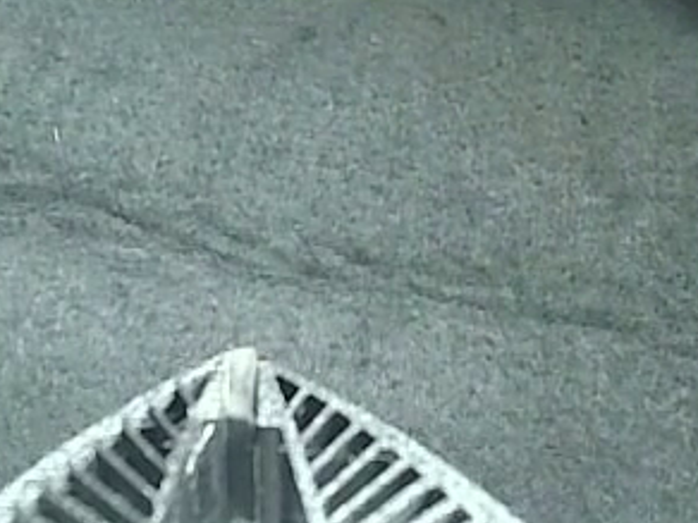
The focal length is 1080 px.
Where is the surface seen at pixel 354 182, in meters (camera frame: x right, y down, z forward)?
(0.001, -0.020, 0.268)

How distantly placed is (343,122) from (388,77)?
0.020m

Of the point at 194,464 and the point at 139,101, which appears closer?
the point at 194,464

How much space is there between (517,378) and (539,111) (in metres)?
0.079

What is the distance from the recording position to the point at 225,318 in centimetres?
24.4

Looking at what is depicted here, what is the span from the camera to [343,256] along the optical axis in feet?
0.847

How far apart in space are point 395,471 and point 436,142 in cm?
18.0

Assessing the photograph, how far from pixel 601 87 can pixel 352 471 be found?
0.705 ft

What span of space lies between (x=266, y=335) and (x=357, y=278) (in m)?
0.027

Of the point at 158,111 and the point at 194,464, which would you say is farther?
the point at 158,111

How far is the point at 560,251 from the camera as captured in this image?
0.893ft

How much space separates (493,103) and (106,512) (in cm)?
20.8

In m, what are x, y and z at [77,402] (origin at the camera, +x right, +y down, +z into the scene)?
(-0.057, 0.030, 0.229)

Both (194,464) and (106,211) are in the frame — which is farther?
(106,211)

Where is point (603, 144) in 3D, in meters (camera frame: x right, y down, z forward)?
(0.068, -0.032, 0.291)

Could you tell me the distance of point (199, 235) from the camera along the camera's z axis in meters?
0.254

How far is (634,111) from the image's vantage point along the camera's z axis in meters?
0.299

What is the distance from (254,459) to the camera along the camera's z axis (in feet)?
0.408

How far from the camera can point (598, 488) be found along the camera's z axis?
0.244 m

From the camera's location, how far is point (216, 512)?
0.406 ft

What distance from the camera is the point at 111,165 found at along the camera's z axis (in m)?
0.258
